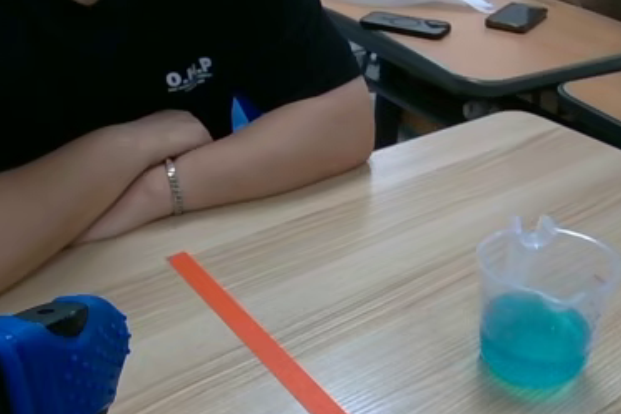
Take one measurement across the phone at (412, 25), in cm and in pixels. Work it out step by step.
True size ≈ 15.5 cm
Endpoints: (362, 18), (448, 31)
Apparent size = √((448 - 362)² + (31 - 18)²) = 87 px
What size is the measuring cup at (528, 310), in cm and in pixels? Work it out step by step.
True size ≈ 11.7 cm
Endpoints: (501, 377), (563, 230)
Apparent size = √((563 - 501)² + (377 - 230)²) = 160 px
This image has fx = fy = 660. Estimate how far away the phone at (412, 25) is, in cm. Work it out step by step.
Distance from the camera = focal length × true size / apparent size = 660 × 15.5 / 87 = 117.6 cm
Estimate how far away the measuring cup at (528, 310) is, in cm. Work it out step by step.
Distance from the camera = focal length × true size / apparent size = 660 × 11.7 / 160 = 48.3 cm
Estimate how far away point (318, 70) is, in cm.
67.5
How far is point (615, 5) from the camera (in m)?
1.341
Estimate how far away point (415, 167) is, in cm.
73.9
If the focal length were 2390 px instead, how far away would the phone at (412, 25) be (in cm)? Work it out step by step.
Distance from the camera = focal length × true size / apparent size = 2390 × 15.5 / 87 = 425.8 cm
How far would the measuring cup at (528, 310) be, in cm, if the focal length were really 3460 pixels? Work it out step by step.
Distance from the camera = focal length × true size / apparent size = 3460 × 11.7 / 160 = 253.0 cm
